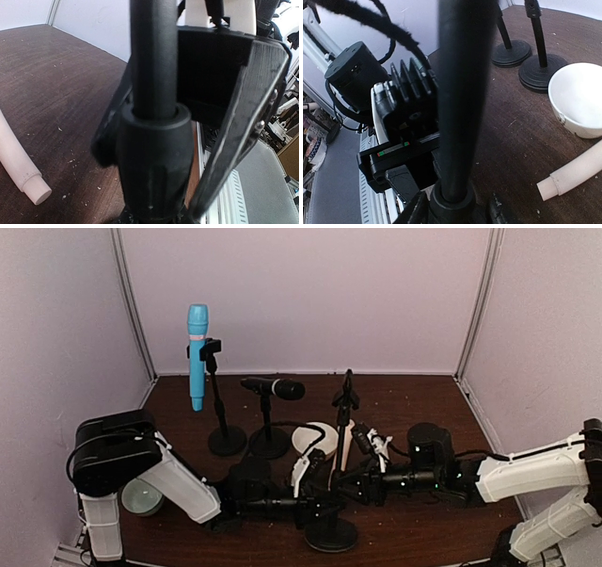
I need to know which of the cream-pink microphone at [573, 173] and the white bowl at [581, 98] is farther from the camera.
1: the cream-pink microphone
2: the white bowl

2

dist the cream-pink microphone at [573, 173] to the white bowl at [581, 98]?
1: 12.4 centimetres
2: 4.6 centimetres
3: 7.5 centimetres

1

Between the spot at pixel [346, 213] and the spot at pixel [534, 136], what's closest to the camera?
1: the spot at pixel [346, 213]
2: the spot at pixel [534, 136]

2

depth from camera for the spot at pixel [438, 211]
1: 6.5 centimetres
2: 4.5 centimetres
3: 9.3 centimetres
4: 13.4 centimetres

1

